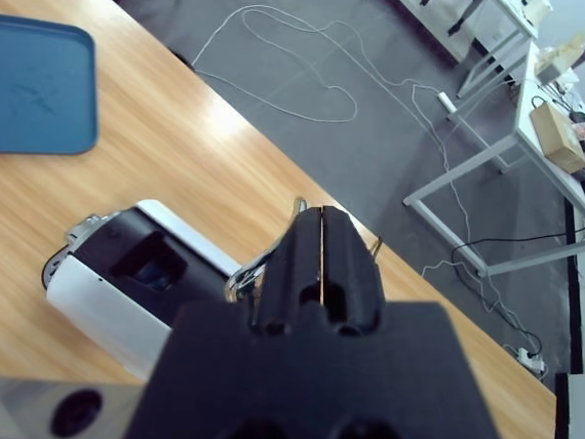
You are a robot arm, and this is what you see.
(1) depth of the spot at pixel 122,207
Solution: It's 43.1cm away.
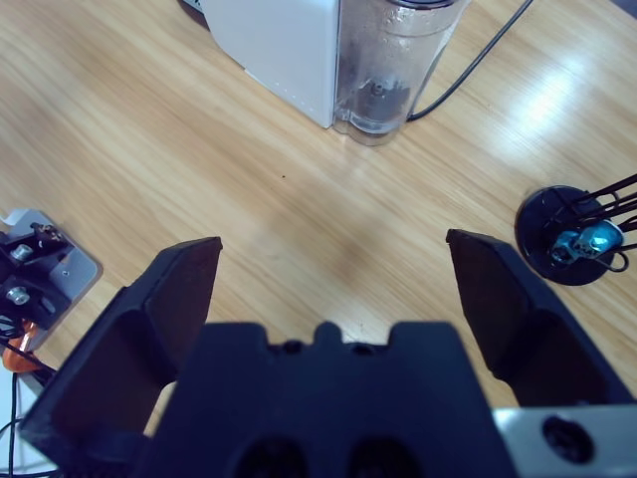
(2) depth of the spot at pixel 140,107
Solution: It's 34.1cm away.
